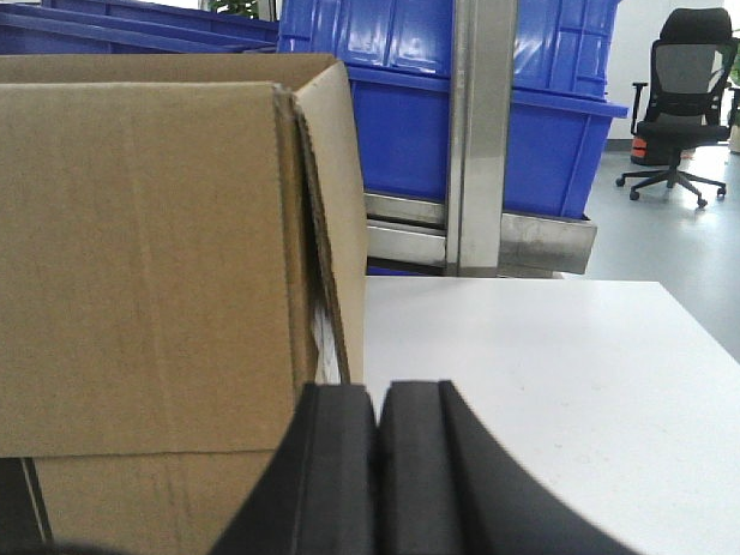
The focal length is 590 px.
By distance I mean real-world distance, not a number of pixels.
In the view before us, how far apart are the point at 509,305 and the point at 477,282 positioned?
67 mm

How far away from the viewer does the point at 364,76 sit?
0.715 metres

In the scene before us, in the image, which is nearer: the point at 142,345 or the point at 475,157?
the point at 142,345

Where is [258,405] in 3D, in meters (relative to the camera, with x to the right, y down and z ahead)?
(-0.043, 0.049, 0.230)

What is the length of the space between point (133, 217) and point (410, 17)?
60.1 centimetres

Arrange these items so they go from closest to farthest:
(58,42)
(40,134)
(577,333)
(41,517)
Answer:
(40,134), (41,517), (577,333), (58,42)

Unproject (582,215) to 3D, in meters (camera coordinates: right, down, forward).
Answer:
(0.280, -0.083, 0.785)

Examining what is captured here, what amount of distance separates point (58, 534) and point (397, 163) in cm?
59.4

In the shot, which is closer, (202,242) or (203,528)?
(202,242)

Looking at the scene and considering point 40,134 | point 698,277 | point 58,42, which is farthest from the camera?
point 698,277

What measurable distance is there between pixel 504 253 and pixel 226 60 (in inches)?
18.31

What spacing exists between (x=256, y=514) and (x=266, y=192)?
13.9 centimetres

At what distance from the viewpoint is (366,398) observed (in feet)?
0.334

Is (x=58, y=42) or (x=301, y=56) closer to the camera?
(x=301, y=56)

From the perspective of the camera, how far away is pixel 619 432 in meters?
0.447

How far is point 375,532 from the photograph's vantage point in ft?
0.248

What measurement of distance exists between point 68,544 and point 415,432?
22.7 centimetres

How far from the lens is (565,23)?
710mm

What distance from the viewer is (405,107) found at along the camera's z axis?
73.5 cm

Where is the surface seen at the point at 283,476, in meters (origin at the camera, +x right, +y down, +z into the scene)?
(-0.012, 0.027, 0.081)

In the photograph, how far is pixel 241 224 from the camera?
0.664 feet

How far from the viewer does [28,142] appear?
0.623 ft

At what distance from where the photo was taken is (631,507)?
37.9cm
